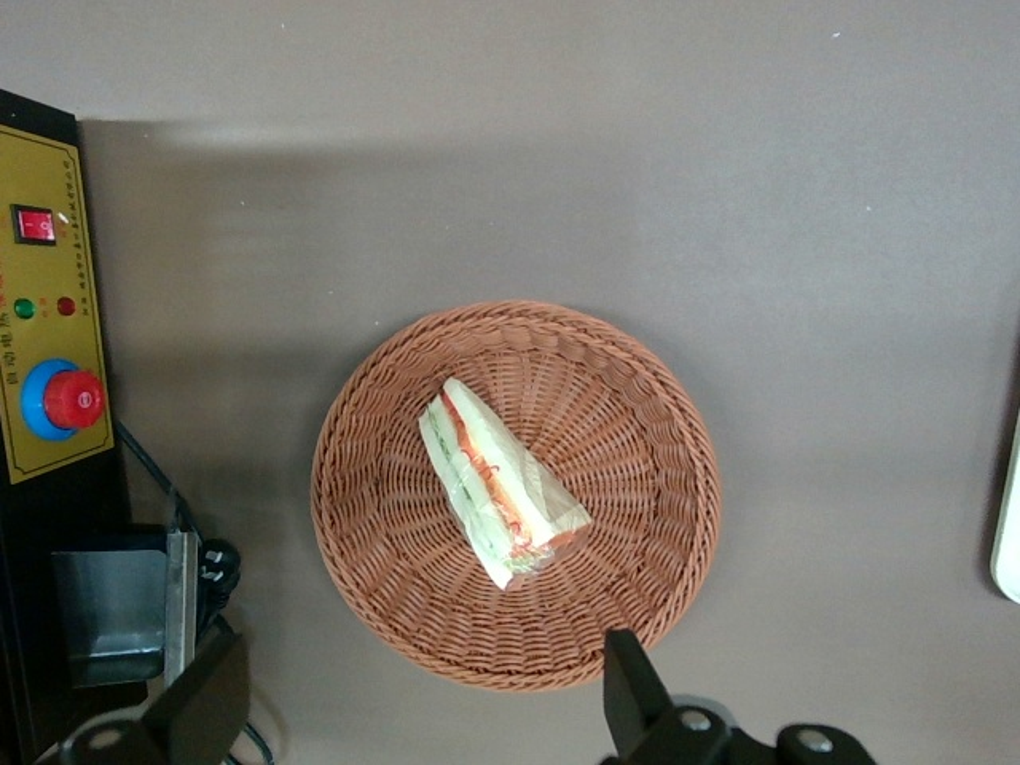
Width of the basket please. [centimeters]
28.9 centimetres

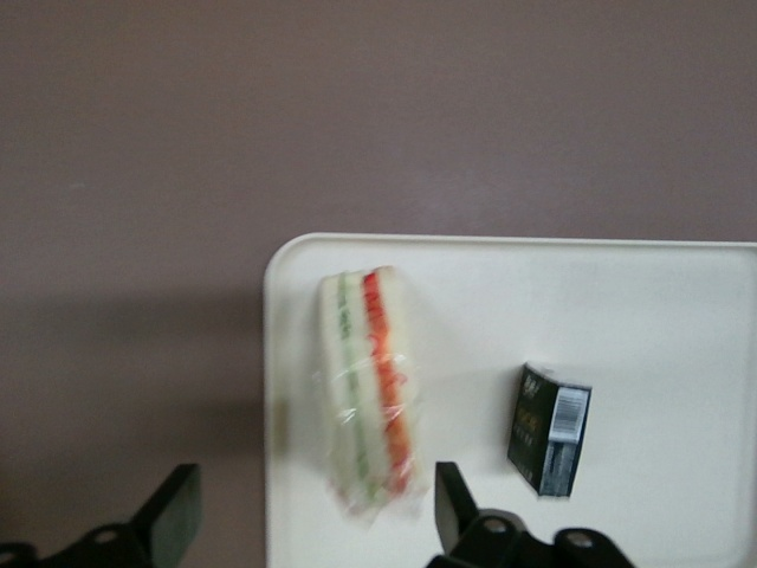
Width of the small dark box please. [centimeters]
5.2 centimetres

